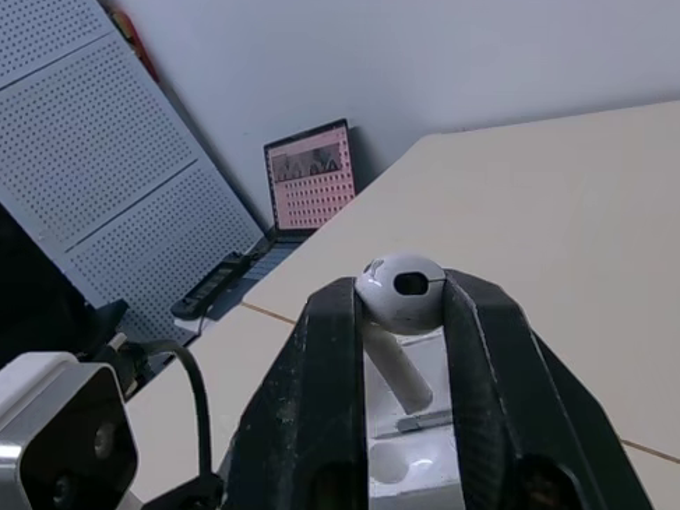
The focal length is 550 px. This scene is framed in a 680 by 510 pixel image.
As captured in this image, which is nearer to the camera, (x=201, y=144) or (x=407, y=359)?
(x=407, y=359)

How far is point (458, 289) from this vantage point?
0.09 m

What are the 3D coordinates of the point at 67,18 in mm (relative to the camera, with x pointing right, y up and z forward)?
(-620, 537, 1222)

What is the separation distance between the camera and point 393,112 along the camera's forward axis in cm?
87.1

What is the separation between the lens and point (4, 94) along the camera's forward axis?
117.2 centimetres

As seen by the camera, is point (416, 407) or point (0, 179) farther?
point (0, 179)

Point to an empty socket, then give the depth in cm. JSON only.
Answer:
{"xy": [397, 463], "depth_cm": 11.1}

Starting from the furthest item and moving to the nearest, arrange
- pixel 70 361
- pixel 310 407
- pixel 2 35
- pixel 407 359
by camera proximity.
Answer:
pixel 2 35, pixel 70 361, pixel 407 359, pixel 310 407

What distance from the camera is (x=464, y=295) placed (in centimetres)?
8.4

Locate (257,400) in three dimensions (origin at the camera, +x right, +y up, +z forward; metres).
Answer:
(-0.010, -0.018, 0.069)

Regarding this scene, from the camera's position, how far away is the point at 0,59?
116.2 cm

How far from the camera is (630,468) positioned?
6.0 cm

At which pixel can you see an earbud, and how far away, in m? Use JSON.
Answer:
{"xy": [402, 291], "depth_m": 0.096}

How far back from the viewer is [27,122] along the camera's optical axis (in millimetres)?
1196

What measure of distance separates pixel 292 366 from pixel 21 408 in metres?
0.10

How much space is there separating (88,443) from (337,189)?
87.4cm

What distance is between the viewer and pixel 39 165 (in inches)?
47.89

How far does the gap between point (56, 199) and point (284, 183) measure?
534mm
